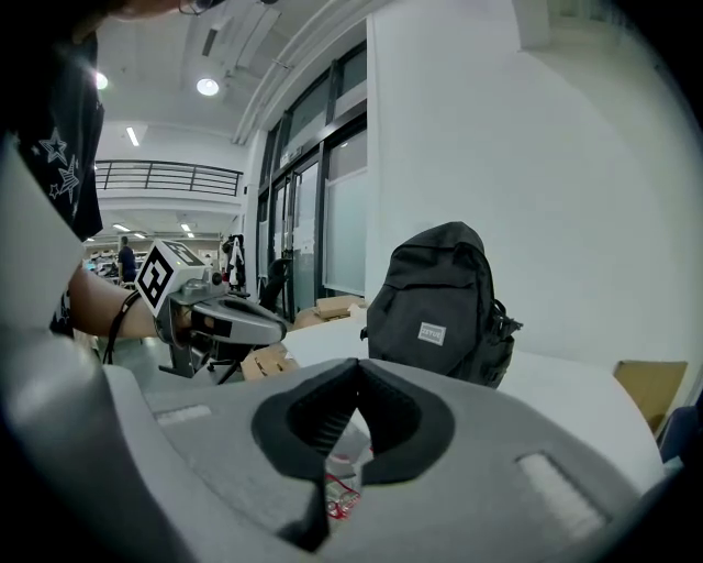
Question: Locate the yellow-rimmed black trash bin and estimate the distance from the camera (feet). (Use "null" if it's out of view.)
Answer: null

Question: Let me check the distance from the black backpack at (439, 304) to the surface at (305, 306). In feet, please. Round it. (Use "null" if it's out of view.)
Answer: 7 ft

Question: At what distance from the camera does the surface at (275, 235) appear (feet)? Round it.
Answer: 9 ft

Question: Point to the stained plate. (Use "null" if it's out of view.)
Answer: null

